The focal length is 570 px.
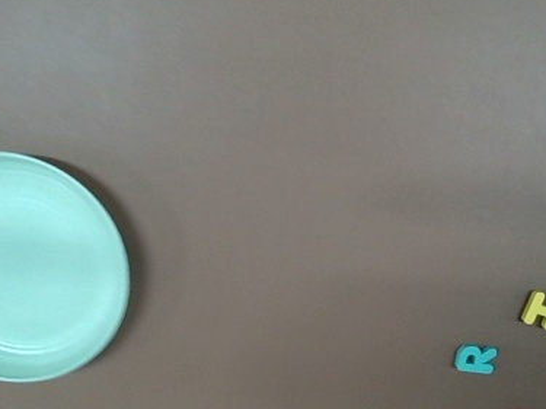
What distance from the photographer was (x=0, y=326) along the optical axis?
19.97 inches

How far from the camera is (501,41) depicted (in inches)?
18.24

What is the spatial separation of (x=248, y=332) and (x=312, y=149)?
0.571ft

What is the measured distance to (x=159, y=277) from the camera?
1.644ft

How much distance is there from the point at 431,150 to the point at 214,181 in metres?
0.187

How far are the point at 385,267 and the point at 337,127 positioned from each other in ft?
0.426

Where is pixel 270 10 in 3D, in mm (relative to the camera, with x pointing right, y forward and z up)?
(-1, 464, 155)

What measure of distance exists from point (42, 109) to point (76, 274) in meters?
0.141

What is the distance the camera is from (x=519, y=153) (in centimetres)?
47.7

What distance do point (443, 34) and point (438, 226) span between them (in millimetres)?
161

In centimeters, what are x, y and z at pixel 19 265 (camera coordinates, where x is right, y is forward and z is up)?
(-21.9, 49.9, -5.4)

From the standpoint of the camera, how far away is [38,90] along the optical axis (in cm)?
47.9

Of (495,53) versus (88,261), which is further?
(88,261)

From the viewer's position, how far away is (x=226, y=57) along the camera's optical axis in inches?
18.54

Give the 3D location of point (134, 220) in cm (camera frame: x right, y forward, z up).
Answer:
(-11.8, 49.4, -1.4)

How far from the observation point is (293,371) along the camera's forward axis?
0.513 m

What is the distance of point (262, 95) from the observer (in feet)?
1.559

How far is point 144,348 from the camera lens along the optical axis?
0.512 meters

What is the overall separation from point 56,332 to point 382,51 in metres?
0.372
